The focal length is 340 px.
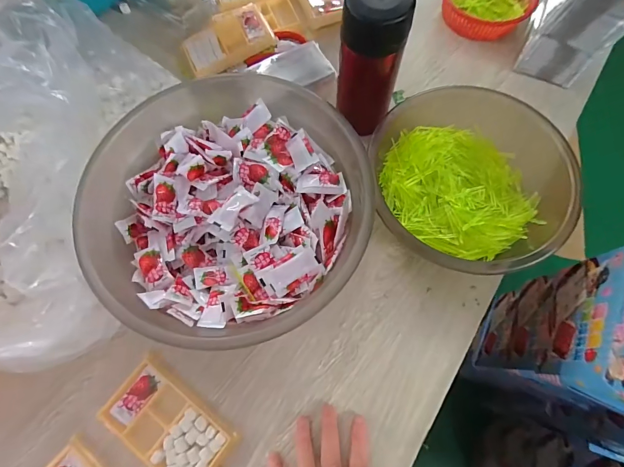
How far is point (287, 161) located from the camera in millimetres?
387

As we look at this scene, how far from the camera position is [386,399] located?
36.4 centimetres

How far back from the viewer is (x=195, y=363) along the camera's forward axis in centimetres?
37.3

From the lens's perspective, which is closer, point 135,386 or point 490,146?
point 135,386

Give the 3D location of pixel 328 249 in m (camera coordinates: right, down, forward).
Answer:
(0.017, 0.017, 0.359)

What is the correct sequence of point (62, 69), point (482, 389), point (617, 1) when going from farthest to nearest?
1. point (482, 389)
2. point (617, 1)
3. point (62, 69)

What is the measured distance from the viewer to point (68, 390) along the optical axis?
1.224 ft

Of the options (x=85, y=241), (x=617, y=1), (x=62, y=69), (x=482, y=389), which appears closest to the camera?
(x=85, y=241)

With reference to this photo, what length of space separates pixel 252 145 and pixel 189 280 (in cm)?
17.1

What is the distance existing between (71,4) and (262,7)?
0.27 meters

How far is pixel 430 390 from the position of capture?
36.3 cm

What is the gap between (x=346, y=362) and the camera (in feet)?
1.23

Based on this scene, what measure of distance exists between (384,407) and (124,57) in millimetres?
543

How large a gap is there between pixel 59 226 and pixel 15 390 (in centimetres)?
18.8

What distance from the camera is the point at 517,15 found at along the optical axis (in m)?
0.52

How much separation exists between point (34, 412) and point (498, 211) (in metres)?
0.55

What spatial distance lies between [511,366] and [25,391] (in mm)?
682

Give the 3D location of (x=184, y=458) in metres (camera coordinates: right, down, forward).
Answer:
(-0.126, 0.223, 0.339)

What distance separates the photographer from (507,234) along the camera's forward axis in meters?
0.37

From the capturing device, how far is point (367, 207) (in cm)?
33.5

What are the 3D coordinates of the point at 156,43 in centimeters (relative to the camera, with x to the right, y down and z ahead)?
(-24.7, -30.2, 54.1)

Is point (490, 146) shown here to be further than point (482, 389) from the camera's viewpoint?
No

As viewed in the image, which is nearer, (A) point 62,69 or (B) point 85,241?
(B) point 85,241
